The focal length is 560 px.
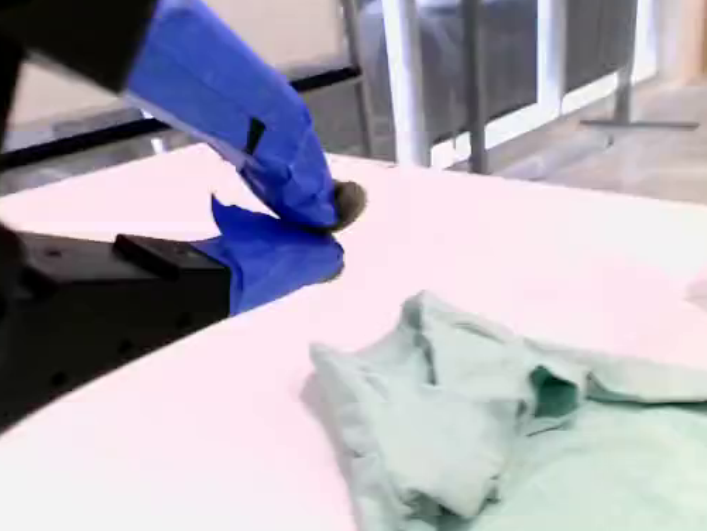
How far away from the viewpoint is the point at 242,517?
0.583 ft

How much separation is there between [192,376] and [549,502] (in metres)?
0.159

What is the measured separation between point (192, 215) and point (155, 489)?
10.37 inches

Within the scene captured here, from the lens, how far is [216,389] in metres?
0.237

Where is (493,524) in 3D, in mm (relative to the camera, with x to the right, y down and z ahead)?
(39, 73, 153)

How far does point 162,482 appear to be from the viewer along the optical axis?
199 millimetres

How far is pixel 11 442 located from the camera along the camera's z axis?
240 mm

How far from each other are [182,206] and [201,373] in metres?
0.232

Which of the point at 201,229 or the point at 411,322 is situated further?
the point at 201,229

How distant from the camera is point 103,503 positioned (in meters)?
0.198

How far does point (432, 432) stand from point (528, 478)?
0.104 feet

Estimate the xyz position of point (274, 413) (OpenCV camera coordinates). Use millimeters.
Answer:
(-31, 57, 216)

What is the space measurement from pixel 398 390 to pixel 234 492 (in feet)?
0.213

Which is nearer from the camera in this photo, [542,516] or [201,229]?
[542,516]

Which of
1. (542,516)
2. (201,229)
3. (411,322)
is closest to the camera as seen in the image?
(542,516)

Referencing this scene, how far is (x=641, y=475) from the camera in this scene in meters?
0.153

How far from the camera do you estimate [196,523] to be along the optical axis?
0.590 feet

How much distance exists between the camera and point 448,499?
6.11 inches

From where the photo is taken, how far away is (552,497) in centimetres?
15.5

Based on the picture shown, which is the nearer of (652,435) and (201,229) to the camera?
(652,435)

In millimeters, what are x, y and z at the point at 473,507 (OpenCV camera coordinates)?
(34, 68, 154)

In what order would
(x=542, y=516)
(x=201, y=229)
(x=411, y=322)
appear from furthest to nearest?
(x=201, y=229), (x=411, y=322), (x=542, y=516)

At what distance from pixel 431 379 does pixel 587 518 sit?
73 mm
